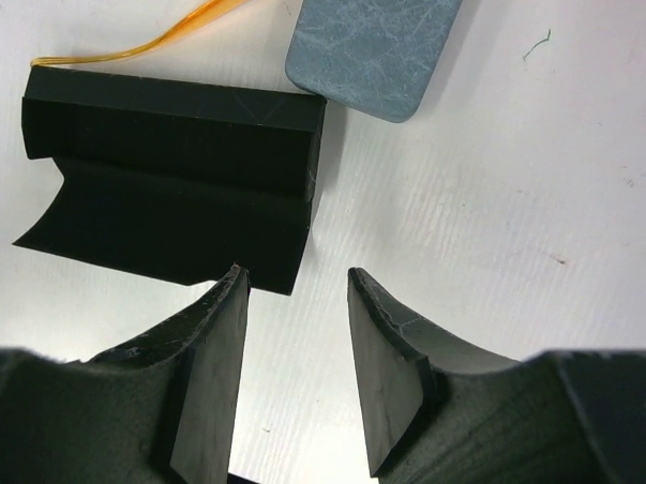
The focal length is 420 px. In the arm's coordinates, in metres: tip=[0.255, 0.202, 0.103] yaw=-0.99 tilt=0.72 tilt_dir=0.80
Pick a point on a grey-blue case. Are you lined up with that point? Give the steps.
Grey-blue case: at (373, 28)
Spot straight below the gripper: (328, 227)
Offset right in the image ≈ 0.022 m
Offset up in the image ≈ 0.096 m
Image right, in the arm's axes = (cos(yaw), sin(yaw)) = (cos(-0.99), sin(-0.99)) = (0.549, -0.836)
Image up, in the arm's axes = (-sin(yaw), cos(yaw)) = (0.836, 0.549)
Move = offset right × image right + offset up × image up = 0.022 × (0.549, -0.836) + 0.096 × (0.836, 0.549) = (0.092, 0.034) m
Target = tip + move = (0.255, 0.202) + (0.092, 0.034) = (0.347, 0.236) m
Distance to move = √(0.092² + 0.034²) = 0.098 m
Lined up (within 0.02 m)? 0.098 ≥ 0.02, so no
